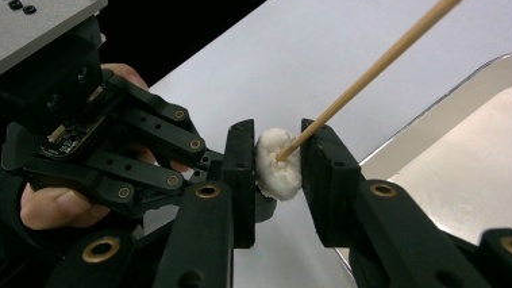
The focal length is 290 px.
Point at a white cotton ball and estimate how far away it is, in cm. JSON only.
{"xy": [278, 175], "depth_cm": 8.6}
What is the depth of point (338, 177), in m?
0.073
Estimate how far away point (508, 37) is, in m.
0.185
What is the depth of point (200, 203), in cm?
6.6
